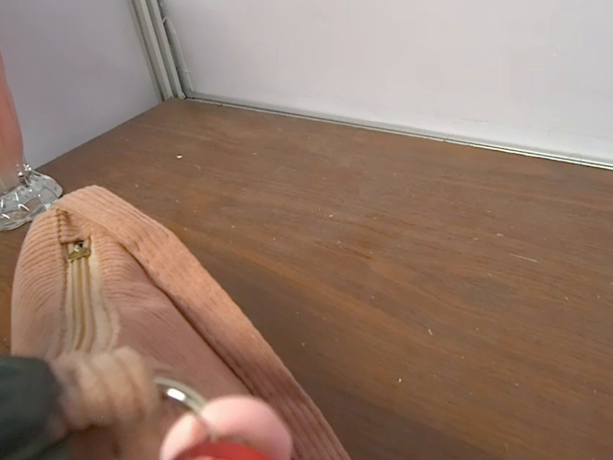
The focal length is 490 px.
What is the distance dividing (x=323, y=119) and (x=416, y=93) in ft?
0.513

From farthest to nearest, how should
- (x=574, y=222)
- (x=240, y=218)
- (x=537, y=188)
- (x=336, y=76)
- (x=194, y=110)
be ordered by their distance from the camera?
1. (x=194, y=110)
2. (x=336, y=76)
3. (x=240, y=218)
4. (x=537, y=188)
5. (x=574, y=222)

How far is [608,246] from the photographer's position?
37.7 cm

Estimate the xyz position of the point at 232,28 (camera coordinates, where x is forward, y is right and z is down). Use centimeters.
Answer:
(69.5, -10.1, -26.8)

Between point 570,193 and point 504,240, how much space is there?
0.095 metres

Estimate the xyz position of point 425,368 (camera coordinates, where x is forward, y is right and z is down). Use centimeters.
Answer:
(32.5, 8.1, 8.5)

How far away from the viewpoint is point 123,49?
0.766m

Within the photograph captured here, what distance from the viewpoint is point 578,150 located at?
476 mm

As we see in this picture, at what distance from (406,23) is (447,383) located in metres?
0.372

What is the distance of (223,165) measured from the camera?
0.630 m

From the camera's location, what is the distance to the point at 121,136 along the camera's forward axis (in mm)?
780

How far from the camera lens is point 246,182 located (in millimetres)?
581

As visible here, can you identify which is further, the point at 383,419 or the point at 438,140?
the point at 438,140

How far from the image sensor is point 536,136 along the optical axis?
1.625 ft

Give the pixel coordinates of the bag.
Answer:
(152, 312)

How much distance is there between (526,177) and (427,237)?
0.441 feet

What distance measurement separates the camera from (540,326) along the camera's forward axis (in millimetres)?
329

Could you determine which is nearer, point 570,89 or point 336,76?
point 570,89
